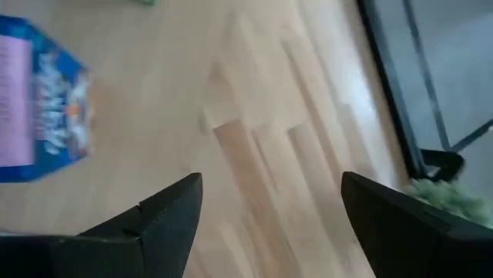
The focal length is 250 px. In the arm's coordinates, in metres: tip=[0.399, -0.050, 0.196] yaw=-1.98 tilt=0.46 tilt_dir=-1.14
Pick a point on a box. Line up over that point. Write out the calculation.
Box: pixel (45, 81)
Where the gripper would land: (206, 150)
Gap right in the image ≈ -0.099 m
Gap up in the image ≈ 0.045 m
Image right, in the arm's axes = (cos(yaw), sin(yaw)) = (cos(-1.98), sin(-1.98)) = (-0.398, -0.917)
Image up, in the arm's axes = (-sin(yaw), cos(yaw)) = (0.917, -0.398)
Move = gap right × image right + gap up × image up = -0.099 × (-0.398, -0.917) + 0.045 × (0.917, -0.398) = (0.081, 0.073) m
Target = tip + move = (0.399, -0.050) + (0.081, 0.073) = (0.480, 0.023) m
Length of the move = √(0.081² + 0.073²) = 0.109 m
Lined up before moving (within 0.02 m)? 0.109 ≥ 0.02, so no
